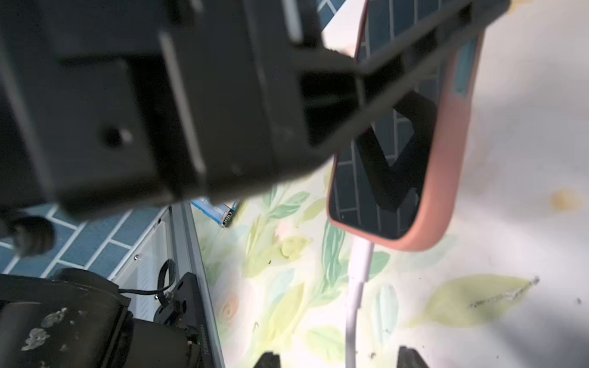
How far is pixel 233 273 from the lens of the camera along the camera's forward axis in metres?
0.31

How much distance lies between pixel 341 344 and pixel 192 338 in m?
0.15

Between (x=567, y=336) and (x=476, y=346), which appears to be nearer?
(x=567, y=336)

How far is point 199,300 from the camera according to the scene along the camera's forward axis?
30.6cm

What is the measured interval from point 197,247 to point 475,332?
1.078ft

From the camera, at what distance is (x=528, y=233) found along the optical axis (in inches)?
5.48

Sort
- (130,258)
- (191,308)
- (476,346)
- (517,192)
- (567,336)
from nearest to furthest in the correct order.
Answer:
(567,336)
(476,346)
(517,192)
(191,308)
(130,258)

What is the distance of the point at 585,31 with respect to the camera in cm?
16.8

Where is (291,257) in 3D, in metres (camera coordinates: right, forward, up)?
(0.000, 0.259, -0.062)

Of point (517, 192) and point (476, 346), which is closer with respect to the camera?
point (476, 346)

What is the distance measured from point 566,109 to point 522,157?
36 millimetres

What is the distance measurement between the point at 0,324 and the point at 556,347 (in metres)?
0.28

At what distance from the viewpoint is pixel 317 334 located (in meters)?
0.20

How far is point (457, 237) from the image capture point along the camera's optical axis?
0.539 ft

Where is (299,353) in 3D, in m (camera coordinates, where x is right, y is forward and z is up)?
(0.005, 0.205, -0.114)

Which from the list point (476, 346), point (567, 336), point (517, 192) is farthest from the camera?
point (517, 192)

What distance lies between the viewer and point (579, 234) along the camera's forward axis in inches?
4.86

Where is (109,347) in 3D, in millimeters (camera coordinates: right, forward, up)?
(-127, 216, -107)

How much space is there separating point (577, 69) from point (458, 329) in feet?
0.54

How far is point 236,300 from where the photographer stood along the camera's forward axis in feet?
0.93

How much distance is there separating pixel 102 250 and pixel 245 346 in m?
0.38

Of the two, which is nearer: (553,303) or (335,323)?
(553,303)

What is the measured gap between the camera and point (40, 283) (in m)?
0.20
